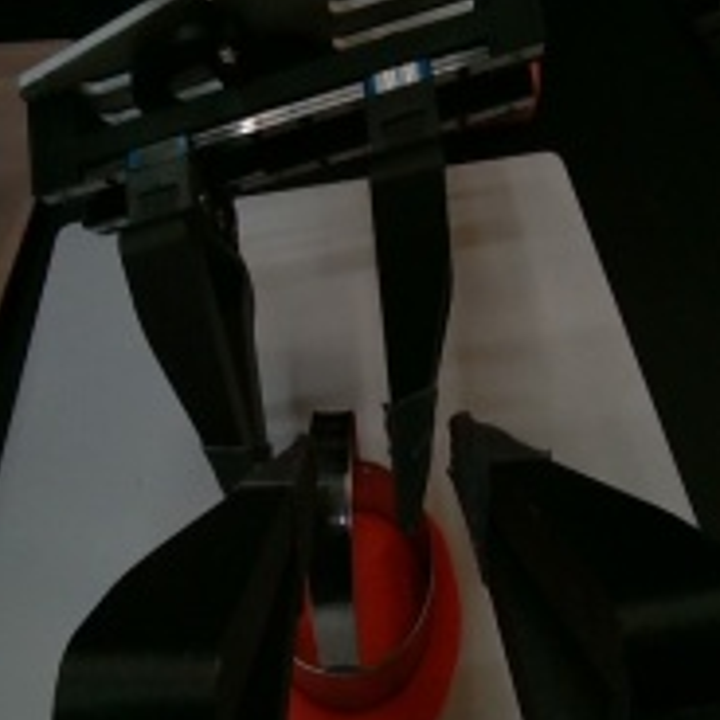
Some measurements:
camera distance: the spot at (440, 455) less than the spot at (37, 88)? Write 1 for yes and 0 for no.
0
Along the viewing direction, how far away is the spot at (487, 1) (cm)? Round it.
roughly 15 centimetres
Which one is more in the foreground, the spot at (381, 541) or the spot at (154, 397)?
the spot at (381, 541)
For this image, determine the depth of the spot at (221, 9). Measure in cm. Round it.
roughly 15 centimetres
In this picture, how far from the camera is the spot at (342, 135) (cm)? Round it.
roughly 16 centimetres
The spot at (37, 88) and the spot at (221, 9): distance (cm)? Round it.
roughly 5 centimetres
